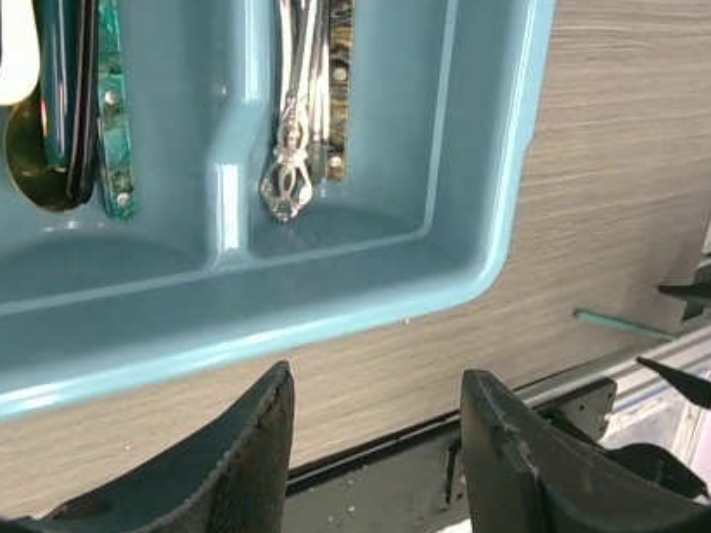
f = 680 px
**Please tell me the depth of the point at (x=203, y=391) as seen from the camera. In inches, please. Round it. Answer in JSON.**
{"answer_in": 16}

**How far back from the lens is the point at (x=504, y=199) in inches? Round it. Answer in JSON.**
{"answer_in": 13}

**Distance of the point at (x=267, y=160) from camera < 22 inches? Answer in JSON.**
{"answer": true}

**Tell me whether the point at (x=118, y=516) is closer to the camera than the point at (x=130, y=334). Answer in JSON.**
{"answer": true}

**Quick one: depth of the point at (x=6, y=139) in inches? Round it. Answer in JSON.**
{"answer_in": 11}

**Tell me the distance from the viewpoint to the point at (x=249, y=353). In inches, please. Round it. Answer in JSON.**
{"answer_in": 11}

